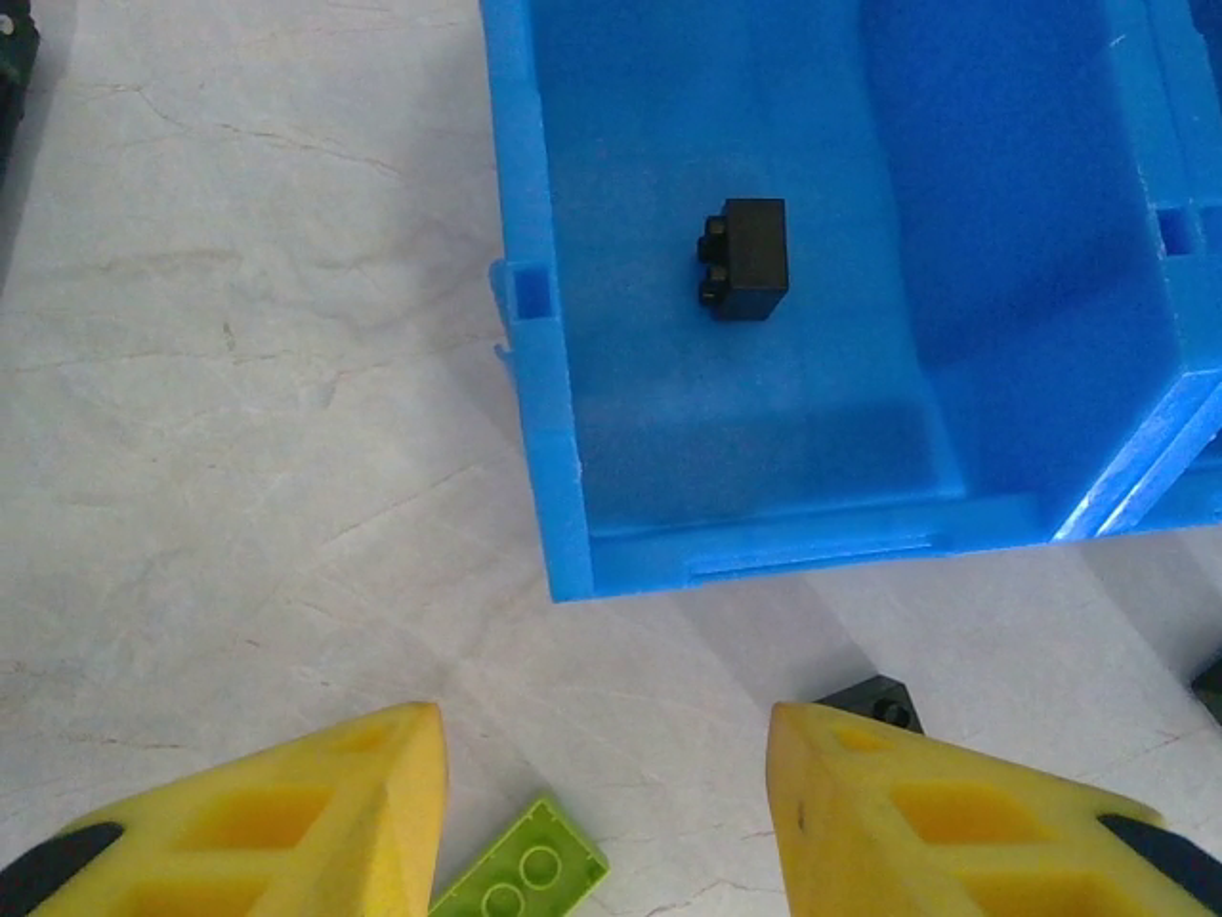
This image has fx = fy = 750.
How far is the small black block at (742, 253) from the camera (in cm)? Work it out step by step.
Actual size ~ 4.0 cm
Edge pixels: (742, 199), (742, 319)
Size in the image = 319 - 199 = 120 px
Depth = focal length * actual size / size in the image = 750 * 4.0 / 120 = 25.0 cm
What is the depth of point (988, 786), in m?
0.069
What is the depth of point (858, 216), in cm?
27.9
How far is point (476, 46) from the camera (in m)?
0.285
